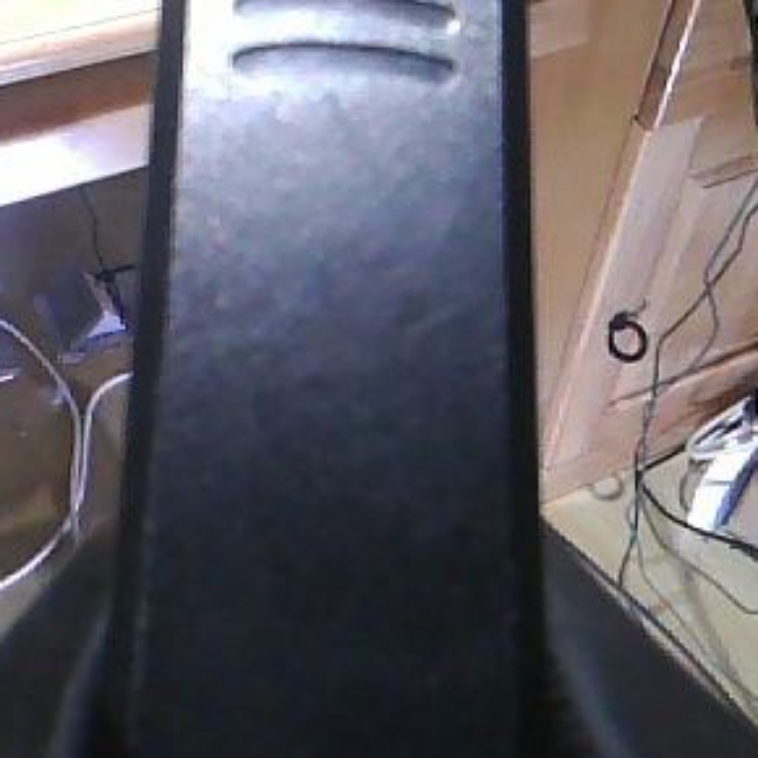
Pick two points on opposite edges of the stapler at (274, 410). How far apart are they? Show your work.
Real size ≈ 3.1 cm
Edges: (131, 410), (534, 410)
Apparent size = 534 - 131 = 403 px
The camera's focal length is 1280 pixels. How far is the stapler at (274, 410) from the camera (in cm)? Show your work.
Depth = focal length · real size / apparent size = 1280 · 3.1 / 403 = 9.8 cm
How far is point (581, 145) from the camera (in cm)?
106.4
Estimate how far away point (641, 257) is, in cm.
114.8
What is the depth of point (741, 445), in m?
1.33
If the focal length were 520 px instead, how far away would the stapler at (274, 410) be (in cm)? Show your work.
Depth = focal length · real size / apparent size = 520 · 3.1 / 403 = 4.0 cm
